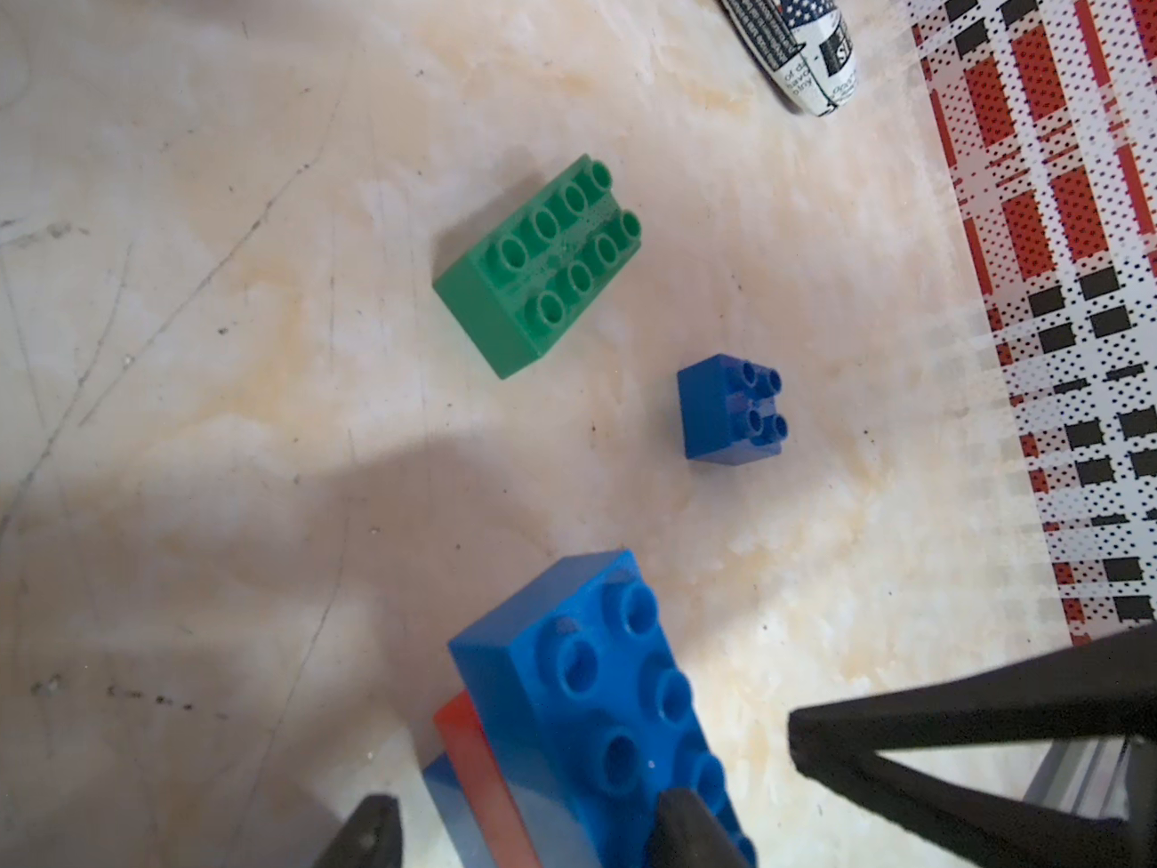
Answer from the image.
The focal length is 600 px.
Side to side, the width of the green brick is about 0.030 meters.
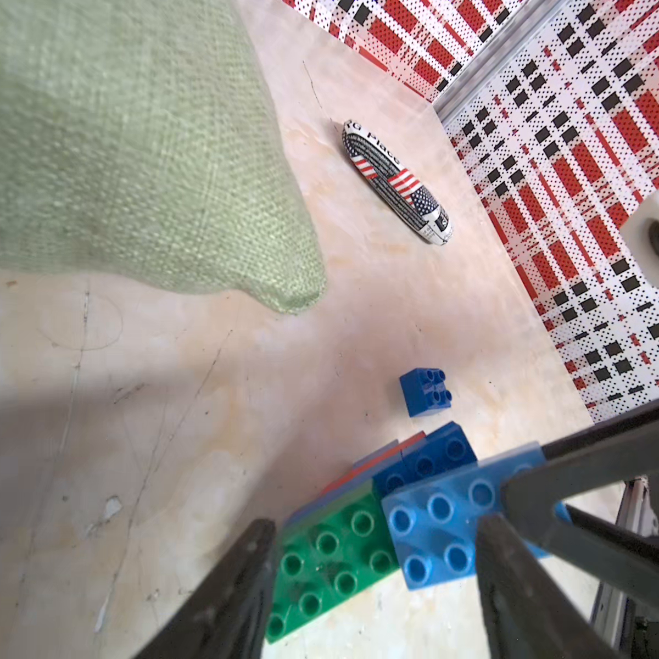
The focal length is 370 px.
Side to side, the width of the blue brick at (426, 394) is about 0.035 meters.
